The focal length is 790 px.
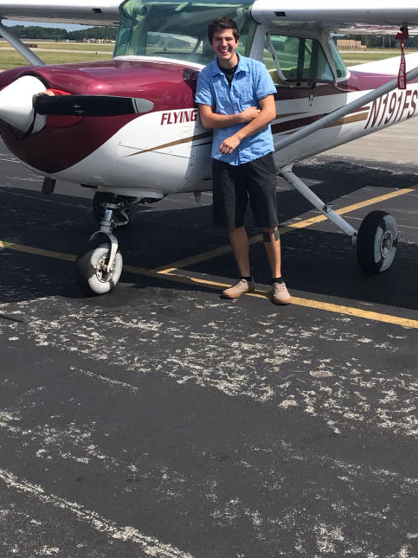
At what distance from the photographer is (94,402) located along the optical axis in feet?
14.2

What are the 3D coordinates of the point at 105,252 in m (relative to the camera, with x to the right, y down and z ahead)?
(-0.78, -0.21, 6.06)

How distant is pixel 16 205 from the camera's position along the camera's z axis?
9568mm

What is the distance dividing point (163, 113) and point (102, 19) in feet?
11.4

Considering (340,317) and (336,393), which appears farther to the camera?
(340,317)

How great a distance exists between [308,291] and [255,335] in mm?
1106

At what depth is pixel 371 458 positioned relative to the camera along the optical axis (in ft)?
12.1

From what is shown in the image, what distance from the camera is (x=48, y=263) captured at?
23.2ft

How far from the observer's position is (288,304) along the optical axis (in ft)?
19.5

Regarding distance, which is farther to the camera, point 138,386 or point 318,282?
point 318,282

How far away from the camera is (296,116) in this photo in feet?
22.5

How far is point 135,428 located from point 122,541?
3.00 feet

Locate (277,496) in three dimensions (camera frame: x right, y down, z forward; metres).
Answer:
(0.29, 0.90, 3.42)

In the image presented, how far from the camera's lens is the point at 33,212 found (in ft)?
30.1

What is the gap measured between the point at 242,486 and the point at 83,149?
2.69 metres

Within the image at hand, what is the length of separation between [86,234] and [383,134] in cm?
1040

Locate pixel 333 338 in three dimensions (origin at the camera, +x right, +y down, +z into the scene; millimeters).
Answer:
(822, 389, 5221)

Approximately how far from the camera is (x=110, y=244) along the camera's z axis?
6.11 m

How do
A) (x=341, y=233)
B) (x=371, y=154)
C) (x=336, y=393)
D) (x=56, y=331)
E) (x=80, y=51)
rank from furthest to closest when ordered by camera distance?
(x=80, y=51) > (x=371, y=154) > (x=341, y=233) > (x=56, y=331) > (x=336, y=393)

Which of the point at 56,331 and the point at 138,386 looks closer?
the point at 138,386

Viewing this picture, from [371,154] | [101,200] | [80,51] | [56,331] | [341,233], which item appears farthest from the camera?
[80,51]

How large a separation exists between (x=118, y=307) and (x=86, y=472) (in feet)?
7.61

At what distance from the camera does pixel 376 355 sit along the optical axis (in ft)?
16.1
